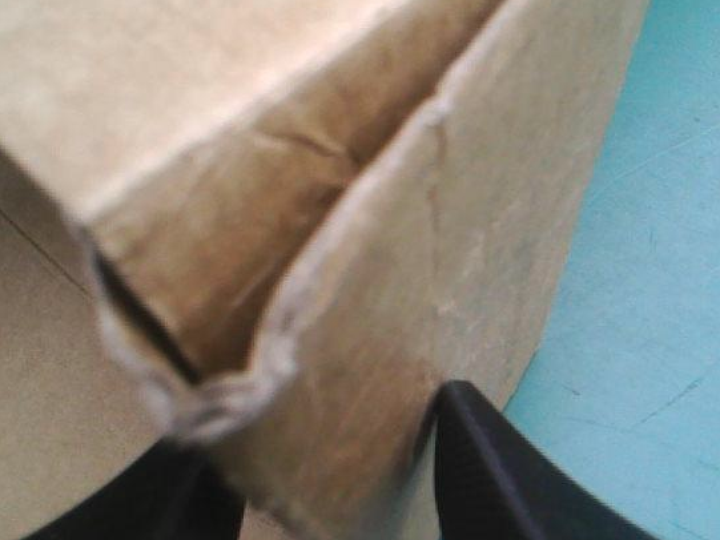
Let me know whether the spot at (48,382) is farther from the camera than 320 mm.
nope
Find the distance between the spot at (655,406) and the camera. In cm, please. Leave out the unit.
22.4
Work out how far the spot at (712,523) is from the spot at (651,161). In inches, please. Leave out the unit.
5.1
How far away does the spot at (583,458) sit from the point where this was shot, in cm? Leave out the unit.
22.2
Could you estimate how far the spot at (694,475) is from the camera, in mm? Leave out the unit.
215
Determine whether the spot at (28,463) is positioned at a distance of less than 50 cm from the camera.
yep
